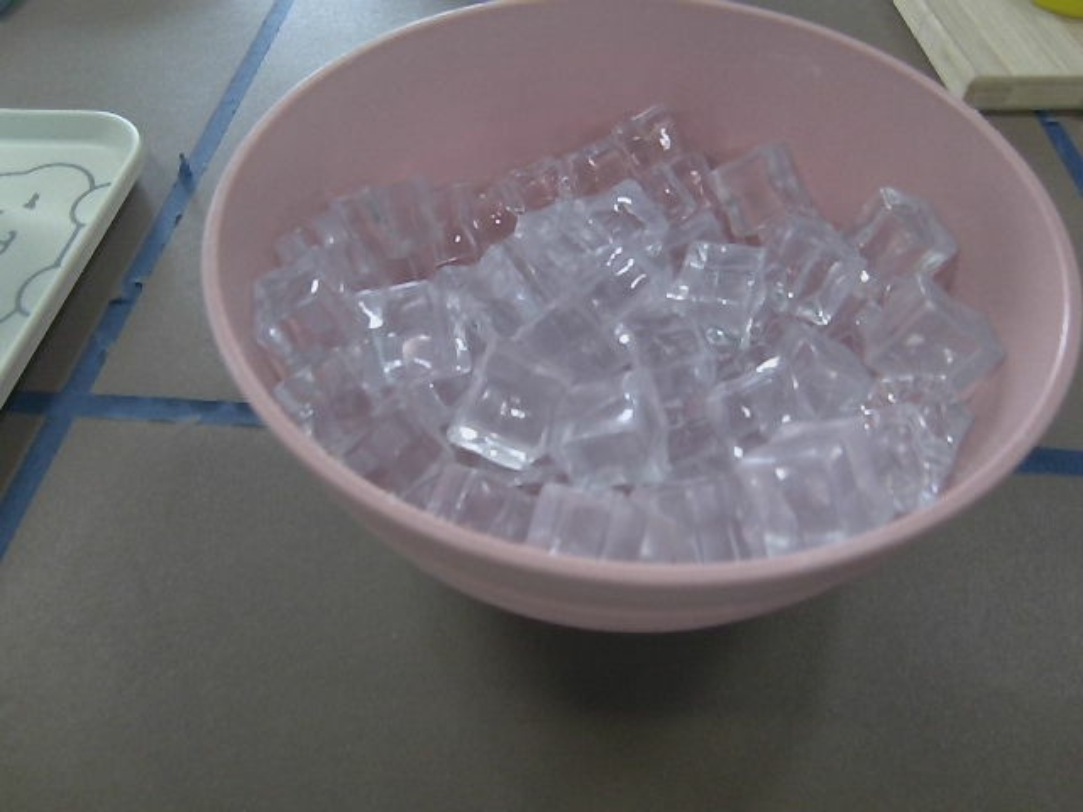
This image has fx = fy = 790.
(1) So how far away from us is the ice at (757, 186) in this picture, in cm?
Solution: Roughly 25.1 cm from the viewpoint.
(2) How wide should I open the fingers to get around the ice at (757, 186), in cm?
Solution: Roughly 2.4 cm.
